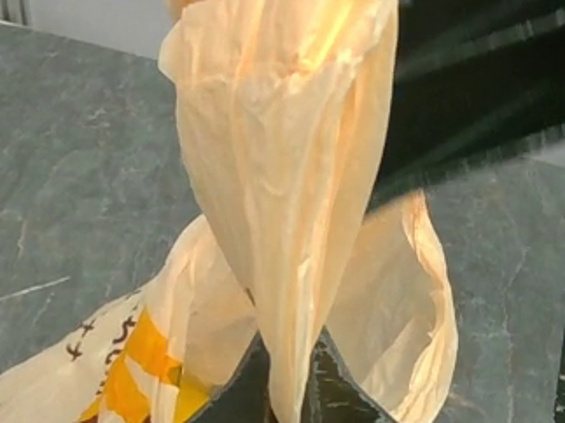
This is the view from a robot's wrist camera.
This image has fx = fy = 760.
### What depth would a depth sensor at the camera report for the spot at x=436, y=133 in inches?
5.5

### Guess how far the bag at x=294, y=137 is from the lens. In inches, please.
3.5

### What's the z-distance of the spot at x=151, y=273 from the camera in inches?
23.3

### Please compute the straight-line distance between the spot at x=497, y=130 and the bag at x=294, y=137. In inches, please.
2.7

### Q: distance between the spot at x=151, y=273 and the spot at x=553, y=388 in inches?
12.3

